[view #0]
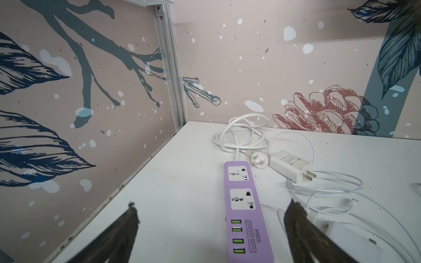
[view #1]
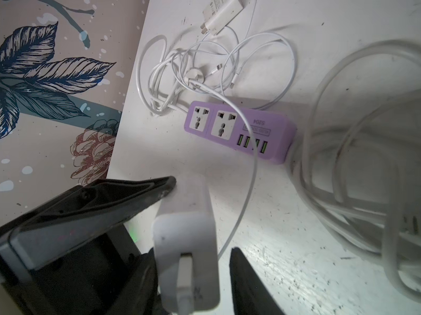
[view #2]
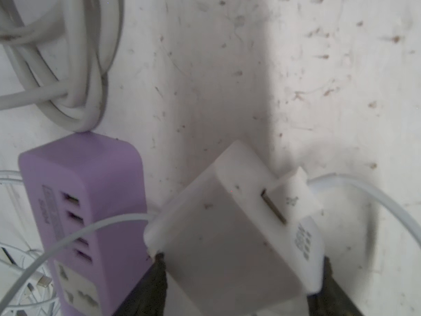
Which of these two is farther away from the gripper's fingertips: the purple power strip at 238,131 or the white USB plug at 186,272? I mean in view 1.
The purple power strip
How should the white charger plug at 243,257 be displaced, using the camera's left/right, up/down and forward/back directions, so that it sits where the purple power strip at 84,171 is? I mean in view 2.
Left: 0.068 m, up: 0.023 m and forward: 0.022 m
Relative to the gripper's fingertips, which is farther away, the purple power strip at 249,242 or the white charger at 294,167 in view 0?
The white charger
